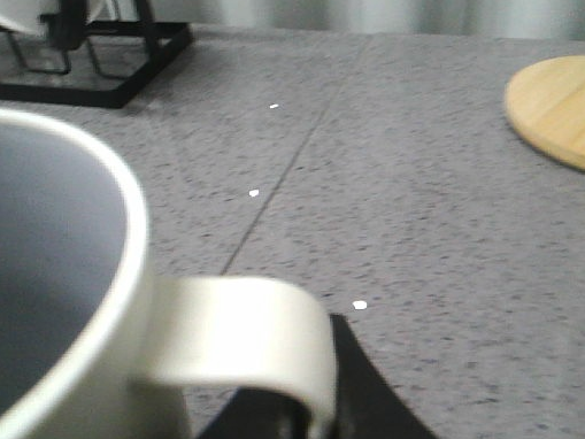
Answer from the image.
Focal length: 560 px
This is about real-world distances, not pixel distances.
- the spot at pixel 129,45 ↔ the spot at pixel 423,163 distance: 0.28 metres
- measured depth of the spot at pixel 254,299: 0.08 metres
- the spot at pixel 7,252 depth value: 0.11 metres
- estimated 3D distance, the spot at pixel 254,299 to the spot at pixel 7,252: 0.06 metres
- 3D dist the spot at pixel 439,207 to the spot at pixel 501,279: 0.05 metres
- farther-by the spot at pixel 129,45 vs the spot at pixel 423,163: 0.15 metres
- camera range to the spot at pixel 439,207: 0.28 metres
